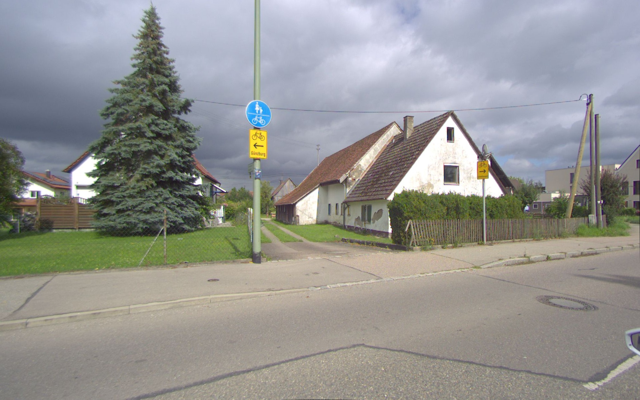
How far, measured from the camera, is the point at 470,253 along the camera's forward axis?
8.94 meters

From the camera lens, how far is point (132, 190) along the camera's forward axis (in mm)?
16804

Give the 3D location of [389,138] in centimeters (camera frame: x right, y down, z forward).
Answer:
(549, -502, 2697)

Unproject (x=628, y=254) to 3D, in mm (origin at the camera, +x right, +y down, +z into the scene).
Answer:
(9297, 1518, 9955)

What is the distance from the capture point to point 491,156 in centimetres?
4779

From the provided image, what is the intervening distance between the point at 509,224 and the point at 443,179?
1113 cm

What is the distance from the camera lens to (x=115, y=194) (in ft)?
54.6

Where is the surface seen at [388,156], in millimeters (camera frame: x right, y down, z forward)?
(4689, -3126, 23314)

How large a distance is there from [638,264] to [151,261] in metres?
12.7

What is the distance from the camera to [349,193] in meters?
25.0

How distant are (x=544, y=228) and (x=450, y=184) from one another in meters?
6.49

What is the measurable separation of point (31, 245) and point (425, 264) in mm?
14899

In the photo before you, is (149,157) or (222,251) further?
(149,157)

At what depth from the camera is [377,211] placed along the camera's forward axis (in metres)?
20.1

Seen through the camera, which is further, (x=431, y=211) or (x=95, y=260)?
(x=431, y=211)

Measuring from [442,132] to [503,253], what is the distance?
12.7 m

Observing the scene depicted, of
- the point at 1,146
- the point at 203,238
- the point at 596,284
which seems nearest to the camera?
the point at 596,284

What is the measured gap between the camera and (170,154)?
1705 cm

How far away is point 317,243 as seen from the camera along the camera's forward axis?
43.5ft

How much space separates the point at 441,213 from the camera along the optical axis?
12551 millimetres

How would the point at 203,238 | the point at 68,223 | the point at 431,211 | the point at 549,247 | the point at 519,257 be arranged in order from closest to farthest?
the point at 519,257
the point at 549,247
the point at 431,211
the point at 203,238
the point at 68,223

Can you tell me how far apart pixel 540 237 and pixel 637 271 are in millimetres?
6600

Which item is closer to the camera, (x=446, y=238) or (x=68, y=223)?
(x=446, y=238)
